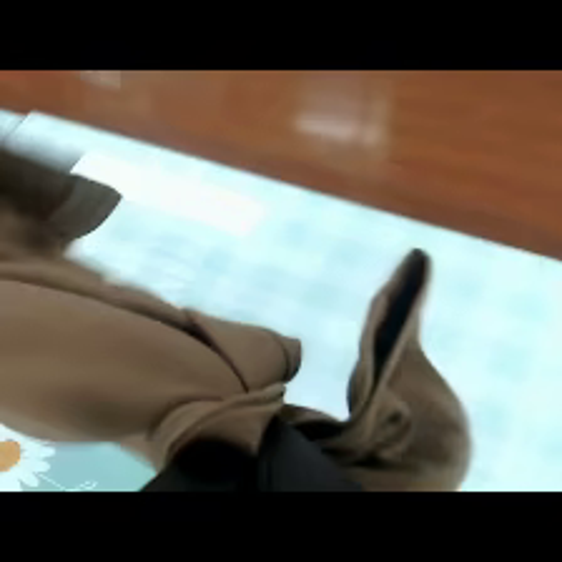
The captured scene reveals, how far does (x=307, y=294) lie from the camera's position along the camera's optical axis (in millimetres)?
735

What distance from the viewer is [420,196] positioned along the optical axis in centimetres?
79.1

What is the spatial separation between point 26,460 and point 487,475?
1.700 feet

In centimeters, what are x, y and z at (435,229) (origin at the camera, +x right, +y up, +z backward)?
(25.2, 10.9, -75.7)

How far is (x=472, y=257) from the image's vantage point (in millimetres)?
725

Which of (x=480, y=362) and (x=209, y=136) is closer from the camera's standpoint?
(x=480, y=362)

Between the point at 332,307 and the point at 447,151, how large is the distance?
11.57 inches

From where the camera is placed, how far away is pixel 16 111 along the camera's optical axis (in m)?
1.037

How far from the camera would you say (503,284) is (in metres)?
0.700

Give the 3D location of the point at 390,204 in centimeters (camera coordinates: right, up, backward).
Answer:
(20.2, 14.9, -79.6)

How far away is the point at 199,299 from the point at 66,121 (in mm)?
462

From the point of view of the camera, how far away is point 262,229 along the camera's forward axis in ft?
2.635

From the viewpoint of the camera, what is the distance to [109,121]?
98.2 cm

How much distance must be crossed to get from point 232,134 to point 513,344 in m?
0.524

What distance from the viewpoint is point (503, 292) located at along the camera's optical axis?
69.5 centimetres

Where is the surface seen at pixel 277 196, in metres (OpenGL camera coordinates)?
(0.048, 0.167, -0.831)

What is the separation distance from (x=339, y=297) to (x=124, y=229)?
0.337 m

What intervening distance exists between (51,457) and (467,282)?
547 mm

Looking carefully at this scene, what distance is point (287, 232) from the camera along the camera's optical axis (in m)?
0.794
